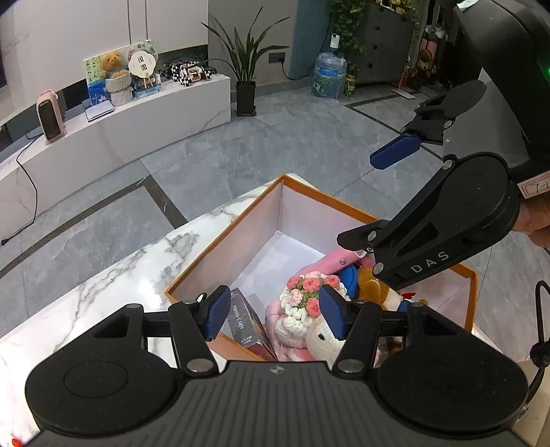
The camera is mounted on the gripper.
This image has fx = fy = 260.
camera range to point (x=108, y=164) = 108.5 cm
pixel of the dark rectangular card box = (x=245, y=325)
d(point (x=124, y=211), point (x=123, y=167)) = 35.9 cm
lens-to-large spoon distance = no large spoon in view
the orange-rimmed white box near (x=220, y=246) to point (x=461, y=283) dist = 30.3 cm
